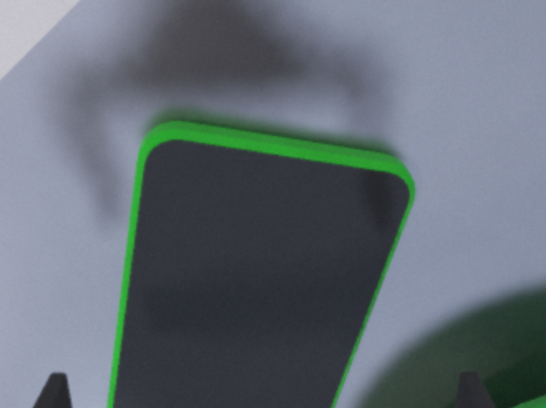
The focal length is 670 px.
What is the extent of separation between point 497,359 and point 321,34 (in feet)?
0.43

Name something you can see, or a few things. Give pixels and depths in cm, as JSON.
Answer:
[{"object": "phone", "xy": [241, 314], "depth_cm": 19.8}]

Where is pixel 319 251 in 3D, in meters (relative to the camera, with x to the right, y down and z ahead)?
(0.013, 0.013, 0.189)

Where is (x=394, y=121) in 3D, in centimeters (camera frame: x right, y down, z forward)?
(3.2, -2.2, 17.9)

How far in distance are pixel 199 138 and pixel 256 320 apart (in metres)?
0.06

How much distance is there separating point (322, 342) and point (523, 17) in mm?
107

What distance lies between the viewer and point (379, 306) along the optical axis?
21.2 centimetres

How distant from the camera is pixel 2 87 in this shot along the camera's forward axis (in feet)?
0.54

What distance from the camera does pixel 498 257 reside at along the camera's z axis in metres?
0.21

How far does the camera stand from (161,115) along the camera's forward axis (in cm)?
17.2

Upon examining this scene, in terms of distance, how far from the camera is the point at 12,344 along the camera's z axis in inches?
8.18

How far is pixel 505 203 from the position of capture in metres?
0.20

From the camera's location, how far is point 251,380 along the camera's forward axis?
0.21m

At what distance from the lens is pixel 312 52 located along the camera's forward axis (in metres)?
0.17
